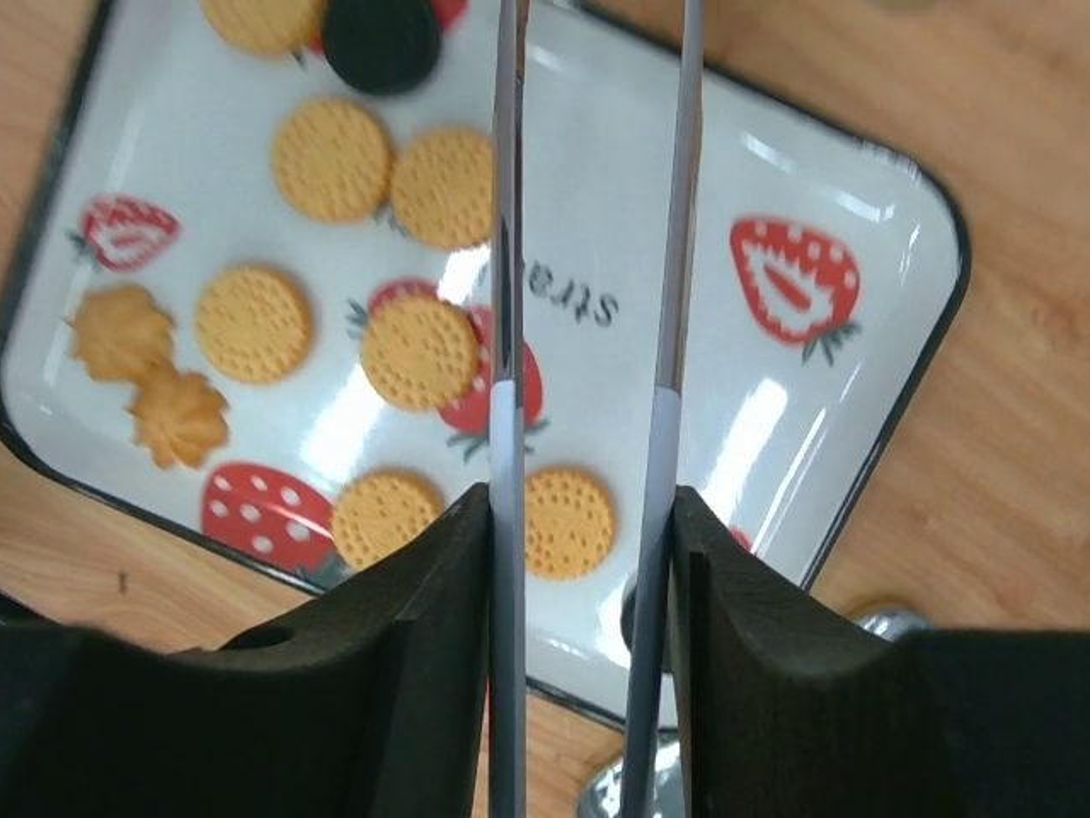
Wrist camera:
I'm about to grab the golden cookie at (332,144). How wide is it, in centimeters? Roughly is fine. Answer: 5 centimeters
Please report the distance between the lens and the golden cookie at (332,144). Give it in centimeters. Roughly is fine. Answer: 29 centimeters
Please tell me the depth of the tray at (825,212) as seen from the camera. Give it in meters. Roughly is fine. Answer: 0.30 meters
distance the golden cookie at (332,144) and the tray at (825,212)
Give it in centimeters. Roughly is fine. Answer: 20 centimeters
